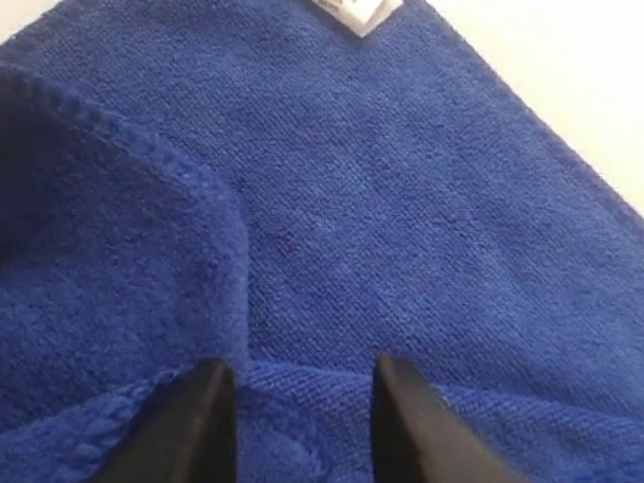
> What's the distance between the gripper's fingertips and the blue cloth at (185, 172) (inches)?
2.4 inches
